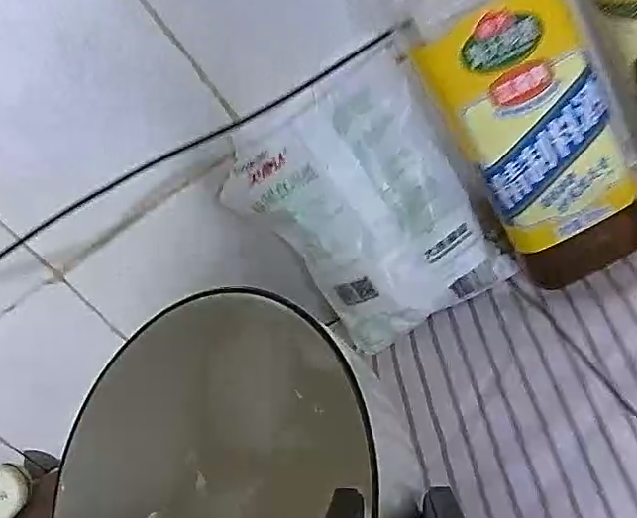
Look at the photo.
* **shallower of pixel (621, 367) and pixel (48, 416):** pixel (621, 367)
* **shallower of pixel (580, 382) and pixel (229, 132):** pixel (580, 382)
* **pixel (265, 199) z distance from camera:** 38.8cm
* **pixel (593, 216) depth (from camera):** 35.6cm
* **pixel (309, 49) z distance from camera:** 37.1cm
